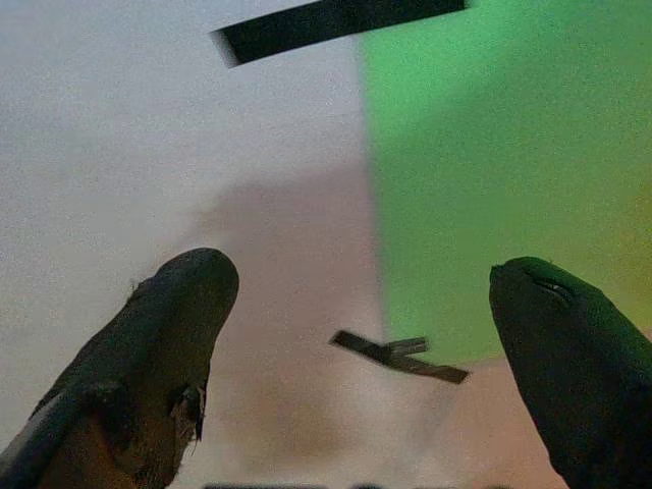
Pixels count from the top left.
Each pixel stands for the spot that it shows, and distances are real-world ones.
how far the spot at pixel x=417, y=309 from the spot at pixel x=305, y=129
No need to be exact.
roughly 5 inches
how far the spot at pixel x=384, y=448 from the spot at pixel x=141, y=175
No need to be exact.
roughly 11 inches
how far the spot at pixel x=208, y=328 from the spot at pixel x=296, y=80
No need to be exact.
roughly 6 inches
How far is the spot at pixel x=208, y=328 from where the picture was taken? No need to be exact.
Roughly 3 inches from the viewpoint.
